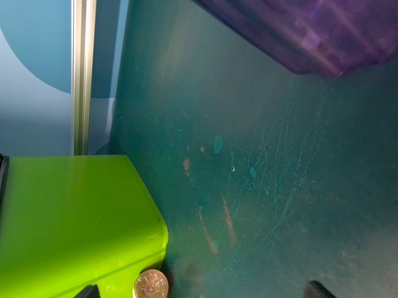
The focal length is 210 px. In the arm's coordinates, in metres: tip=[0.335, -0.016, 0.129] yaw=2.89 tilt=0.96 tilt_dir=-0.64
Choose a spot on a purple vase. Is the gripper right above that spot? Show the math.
Purple vase: pixel (333, 32)
Going straight down, the gripper lands at: (314, 227)
Offset right in the image ≈ 0.028 m
Offset up in the image ≈ 0.104 m
Image right, in the arm's axes = (cos(yaw), sin(yaw)) = (cos(2.89), sin(2.89)) = (-0.969, 0.249)
Image up, in the arm's axes = (-sin(yaw), cos(yaw)) = (-0.249, -0.969)
Move = offset right * image right + offset up * image up = 0.028 * (-0.969, 0.249) + 0.104 * (-0.249, -0.969) = (-0.053, -0.094) m
Goal = tip + move = (0.335, -0.016) + (-0.053, -0.094) = (0.282, -0.110) m
Length of the move = sqrt((-0.053)^2 + (-0.094)^2) = 0.108 m
Lined up (within 0.02 m)? 0.108 >= 0.02, so no
